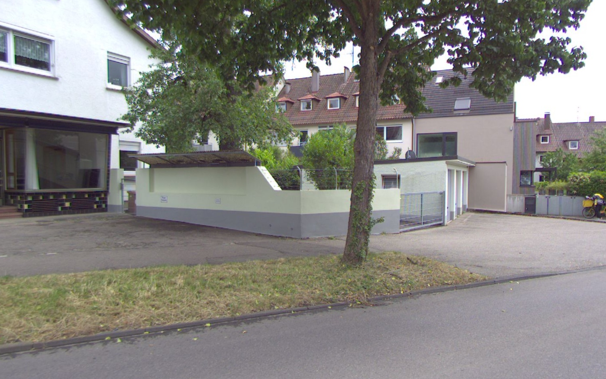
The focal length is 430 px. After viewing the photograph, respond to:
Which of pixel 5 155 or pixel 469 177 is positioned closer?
pixel 5 155

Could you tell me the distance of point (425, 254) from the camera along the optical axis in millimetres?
8932

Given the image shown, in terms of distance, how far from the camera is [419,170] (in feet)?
54.3

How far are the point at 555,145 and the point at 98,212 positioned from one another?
58967 mm

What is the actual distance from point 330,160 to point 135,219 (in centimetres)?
602

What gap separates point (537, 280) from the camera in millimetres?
7558

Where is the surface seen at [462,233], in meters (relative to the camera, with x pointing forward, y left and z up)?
(13.09, -4.87, -1.31)

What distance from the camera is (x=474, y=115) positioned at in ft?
109

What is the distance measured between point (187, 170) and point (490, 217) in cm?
1300

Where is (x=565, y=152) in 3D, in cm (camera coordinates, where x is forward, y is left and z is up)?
(5548, -3382, 453)

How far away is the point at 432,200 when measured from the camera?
1636cm

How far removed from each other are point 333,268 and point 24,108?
1041cm

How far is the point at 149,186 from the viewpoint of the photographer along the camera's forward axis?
1422 centimetres

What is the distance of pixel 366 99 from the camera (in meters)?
6.99

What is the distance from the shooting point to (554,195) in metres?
28.1

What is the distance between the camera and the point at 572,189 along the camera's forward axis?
91.0 ft

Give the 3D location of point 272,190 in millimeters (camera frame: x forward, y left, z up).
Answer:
(11506, 831, -30)

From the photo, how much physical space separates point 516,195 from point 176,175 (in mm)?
24651

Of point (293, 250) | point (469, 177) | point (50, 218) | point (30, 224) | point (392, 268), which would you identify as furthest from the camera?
point (469, 177)

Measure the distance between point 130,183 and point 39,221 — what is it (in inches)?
246

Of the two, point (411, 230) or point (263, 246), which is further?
point (411, 230)

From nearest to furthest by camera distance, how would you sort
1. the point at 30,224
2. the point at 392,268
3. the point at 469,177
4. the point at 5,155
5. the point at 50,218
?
the point at 392,268
the point at 30,224
the point at 50,218
the point at 5,155
the point at 469,177

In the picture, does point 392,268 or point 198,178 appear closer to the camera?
point 392,268
